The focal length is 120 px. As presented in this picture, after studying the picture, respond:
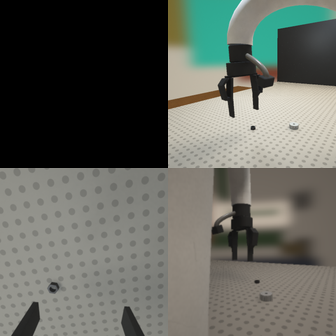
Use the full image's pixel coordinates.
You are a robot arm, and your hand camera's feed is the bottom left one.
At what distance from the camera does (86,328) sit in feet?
0.719

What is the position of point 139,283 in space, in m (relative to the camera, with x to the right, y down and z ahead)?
(0.090, 0.052, 0.188)

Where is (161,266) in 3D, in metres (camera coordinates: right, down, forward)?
(0.121, 0.023, 0.178)

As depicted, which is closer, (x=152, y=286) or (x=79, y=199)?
(x=79, y=199)

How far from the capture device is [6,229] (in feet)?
0.557

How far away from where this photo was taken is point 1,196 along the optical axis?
0.157 metres

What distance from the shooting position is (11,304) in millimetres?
209

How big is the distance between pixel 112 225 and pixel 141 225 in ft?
0.133

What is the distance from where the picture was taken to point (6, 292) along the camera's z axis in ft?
0.662

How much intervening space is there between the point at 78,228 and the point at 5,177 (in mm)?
115

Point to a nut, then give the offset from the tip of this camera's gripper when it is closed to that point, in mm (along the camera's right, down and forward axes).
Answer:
(52,290), offset (-49, 4, 80)

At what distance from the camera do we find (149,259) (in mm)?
176

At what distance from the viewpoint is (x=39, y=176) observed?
148mm

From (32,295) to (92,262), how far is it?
0.122 metres

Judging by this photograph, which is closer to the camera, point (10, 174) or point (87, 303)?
point (10, 174)

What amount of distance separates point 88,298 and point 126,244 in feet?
0.367

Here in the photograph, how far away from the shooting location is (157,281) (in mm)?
186

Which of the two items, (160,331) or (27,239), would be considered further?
(160,331)
